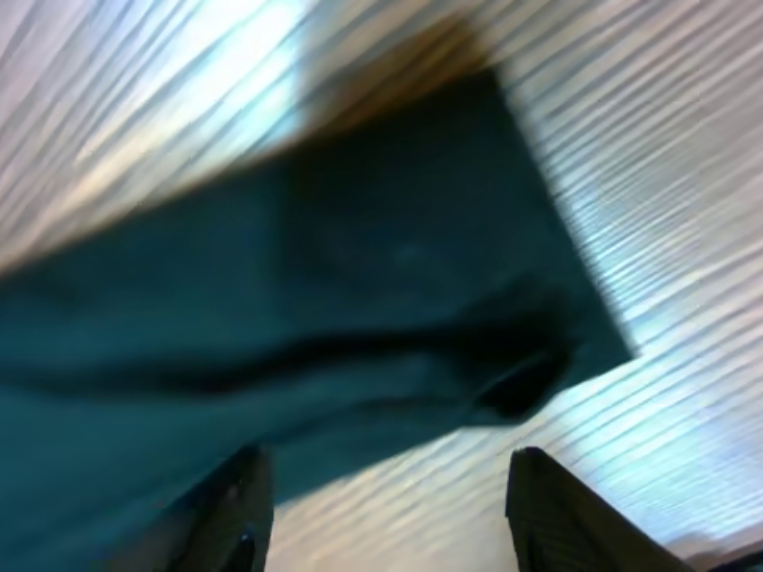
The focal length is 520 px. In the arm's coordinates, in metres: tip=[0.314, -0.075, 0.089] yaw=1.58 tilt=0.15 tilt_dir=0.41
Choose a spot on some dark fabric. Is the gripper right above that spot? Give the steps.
Dark fabric: at (342, 309)
Going straight down, the gripper lands at: (375, 237)
Gap right in the picture ≈ -0.011 m
Gap up in the picture ≈ -0.028 m
Picture right, in the arm's axes = (cos(yaw), sin(yaw)) = (cos(1.58), sin(1.58)) = (-0.009, 1.000)
Picture up, in the arm's axes = (-sin(yaw), cos(yaw)) = (-1.000, -0.009)
Move = gap right × picture right + gap up × picture up = -0.011 × (-0.009, 1.000) + (-0.028) × (-1.000, -0.009) = (0.028, -0.011) m
New position = tip + move = (0.314, -0.075) + (0.028, -0.011) = (0.342, -0.086) m
Distance to move = √(0.028² + (-0.011)²) = 0.030 m
Lined up (within 0.02 m)? 0.030 ≥ 0.02, so no
